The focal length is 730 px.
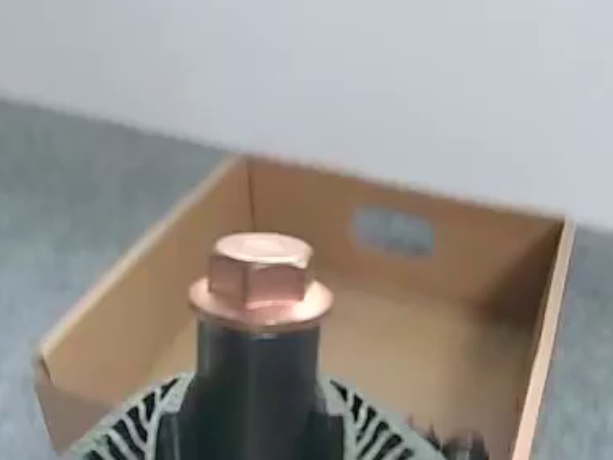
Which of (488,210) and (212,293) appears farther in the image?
(488,210)

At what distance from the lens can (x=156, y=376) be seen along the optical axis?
1.175ft

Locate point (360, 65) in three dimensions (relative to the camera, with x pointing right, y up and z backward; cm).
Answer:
(3.6, 11.1, -49.7)

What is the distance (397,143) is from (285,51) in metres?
0.100

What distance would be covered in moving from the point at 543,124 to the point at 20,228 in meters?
0.338

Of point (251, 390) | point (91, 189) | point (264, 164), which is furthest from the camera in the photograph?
point (91, 189)

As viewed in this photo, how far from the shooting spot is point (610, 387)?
0.359 meters

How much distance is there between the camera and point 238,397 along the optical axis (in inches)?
4.10

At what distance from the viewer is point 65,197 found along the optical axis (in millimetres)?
497

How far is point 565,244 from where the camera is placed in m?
0.345

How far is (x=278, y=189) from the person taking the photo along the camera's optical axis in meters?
0.427

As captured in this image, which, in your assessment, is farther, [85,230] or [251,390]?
[85,230]

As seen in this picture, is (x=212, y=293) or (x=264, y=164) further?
(x=264, y=164)

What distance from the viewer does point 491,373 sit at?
36.4 centimetres

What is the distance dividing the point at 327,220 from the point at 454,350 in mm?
106

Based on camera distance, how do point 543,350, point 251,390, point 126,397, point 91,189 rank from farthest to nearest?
1. point 91,189
2. point 126,397
3. point 543,350
4. point 251,390

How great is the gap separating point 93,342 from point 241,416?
0.218m

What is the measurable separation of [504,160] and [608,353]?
0.163 meters

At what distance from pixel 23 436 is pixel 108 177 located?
0.742 feet

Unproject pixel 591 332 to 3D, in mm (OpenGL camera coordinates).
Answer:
(155, -56, -392)

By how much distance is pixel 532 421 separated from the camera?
0.249 meters

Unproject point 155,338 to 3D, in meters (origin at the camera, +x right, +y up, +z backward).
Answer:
(-0.073, -0.053, -0.357)

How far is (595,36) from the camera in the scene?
0.433 meters
